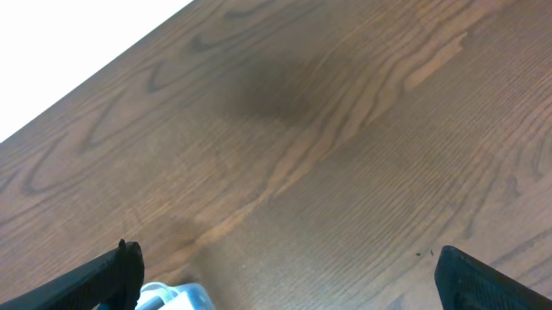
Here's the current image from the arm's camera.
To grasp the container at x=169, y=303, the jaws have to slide left.
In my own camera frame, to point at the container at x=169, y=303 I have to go down.
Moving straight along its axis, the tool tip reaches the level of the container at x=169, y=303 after 16.8 centimeters.
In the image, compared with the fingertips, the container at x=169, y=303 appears lower.
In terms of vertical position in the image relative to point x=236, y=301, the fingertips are further up.
